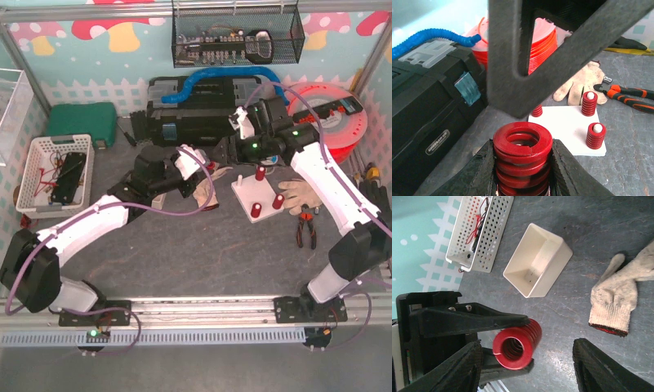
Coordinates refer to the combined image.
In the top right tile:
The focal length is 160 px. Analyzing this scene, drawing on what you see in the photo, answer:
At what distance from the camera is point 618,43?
0.569m

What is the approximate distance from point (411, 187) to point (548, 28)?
0.556 meters

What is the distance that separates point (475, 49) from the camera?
49.7 centimetres

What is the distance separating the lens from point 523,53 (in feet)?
0.199

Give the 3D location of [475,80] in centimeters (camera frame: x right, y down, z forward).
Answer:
(-12.3, -4.7, 38.7)

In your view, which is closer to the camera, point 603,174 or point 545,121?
point 603,174

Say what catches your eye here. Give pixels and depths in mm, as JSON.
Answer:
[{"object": "large red spring", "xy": [523, 141], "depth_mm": 99}, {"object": "white peg plate", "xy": [566, 132], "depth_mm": 357}]

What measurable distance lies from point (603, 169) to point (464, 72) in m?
0.355

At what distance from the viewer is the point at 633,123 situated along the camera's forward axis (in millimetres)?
355

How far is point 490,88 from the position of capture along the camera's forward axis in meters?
0.059

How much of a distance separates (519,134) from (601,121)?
332 millimetres

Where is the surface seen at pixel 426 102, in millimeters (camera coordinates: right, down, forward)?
(-192, 7, 308)

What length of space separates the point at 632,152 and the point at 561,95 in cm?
20.3

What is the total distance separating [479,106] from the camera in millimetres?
458

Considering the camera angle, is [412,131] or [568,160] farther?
[412,131]

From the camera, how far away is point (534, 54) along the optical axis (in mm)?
482

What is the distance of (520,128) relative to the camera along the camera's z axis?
0.097 meters

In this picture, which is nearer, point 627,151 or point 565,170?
point 565,170
